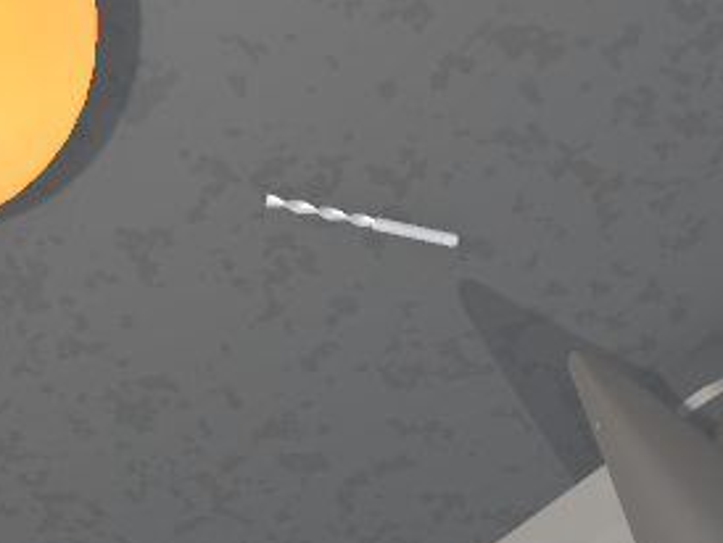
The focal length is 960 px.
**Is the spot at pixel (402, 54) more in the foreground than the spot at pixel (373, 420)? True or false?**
true

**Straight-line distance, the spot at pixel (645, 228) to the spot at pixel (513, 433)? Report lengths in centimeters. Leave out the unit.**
10.1

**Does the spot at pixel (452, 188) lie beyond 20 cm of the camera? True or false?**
true

